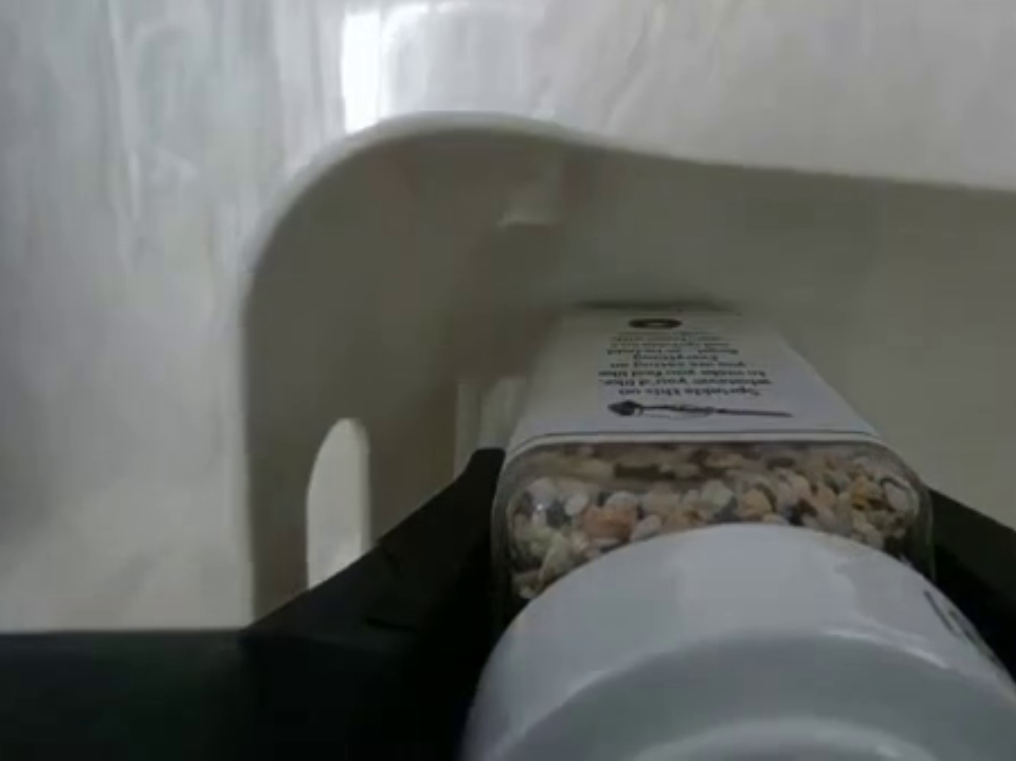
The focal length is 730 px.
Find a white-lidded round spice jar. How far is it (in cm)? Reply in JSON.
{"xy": [685, 432], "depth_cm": 7.7}
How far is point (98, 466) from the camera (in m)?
0.165
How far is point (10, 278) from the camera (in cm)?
15.2
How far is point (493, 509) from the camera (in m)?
0.081
